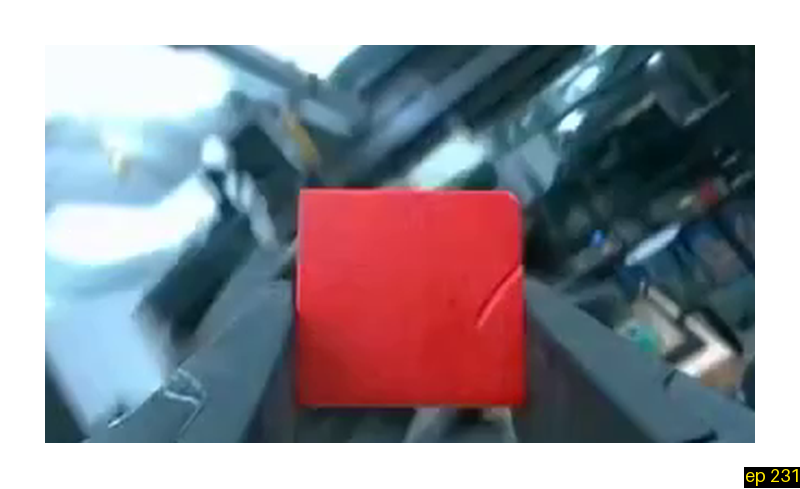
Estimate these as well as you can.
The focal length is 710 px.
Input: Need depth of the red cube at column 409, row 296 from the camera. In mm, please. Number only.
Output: 95
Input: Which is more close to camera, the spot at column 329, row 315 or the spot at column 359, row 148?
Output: spot at column 329, row 315
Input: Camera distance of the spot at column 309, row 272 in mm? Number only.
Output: 94
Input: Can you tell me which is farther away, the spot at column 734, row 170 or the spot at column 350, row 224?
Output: spot at column 734, row 170
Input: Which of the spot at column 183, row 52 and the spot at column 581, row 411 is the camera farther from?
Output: spot at column 183, row 52
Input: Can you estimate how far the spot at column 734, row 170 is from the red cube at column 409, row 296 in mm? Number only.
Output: 4708
